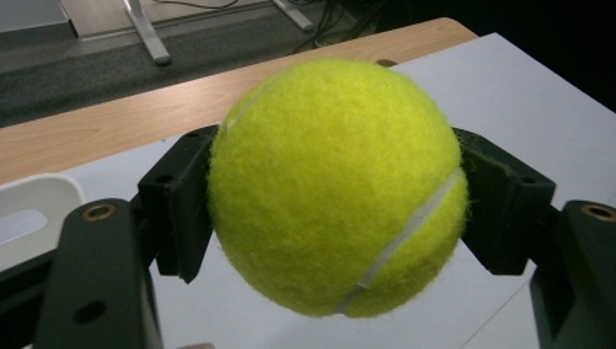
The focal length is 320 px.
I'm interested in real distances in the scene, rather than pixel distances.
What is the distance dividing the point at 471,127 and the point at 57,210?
1.415 feet

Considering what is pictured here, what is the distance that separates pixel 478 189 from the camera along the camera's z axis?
8.9cm

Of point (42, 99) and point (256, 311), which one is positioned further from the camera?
point (42, 99)

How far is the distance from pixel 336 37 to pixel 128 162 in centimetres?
165.6

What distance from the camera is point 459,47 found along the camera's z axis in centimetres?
52.5

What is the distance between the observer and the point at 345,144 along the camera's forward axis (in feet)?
0.230

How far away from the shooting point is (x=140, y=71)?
136.0 cm

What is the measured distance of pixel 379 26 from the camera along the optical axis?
5.268 ft

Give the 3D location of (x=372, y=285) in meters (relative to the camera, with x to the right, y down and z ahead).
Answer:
(0.015, 0.027, 0.076)

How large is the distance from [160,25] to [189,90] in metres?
1.483

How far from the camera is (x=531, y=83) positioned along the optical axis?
1.621ft

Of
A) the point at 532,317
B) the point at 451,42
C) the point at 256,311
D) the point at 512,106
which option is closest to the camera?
the point at 256,311

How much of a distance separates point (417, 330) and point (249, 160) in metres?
0.237

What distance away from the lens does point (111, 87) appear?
1.278 meters

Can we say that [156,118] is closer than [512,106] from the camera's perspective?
Yes

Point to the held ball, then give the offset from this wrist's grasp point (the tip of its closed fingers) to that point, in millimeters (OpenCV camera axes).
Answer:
[334, 186], offset (1, 7, -38)

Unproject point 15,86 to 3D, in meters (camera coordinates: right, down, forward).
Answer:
(-1.125, -0.339, 1.204)

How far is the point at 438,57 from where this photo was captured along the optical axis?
19.40 inches
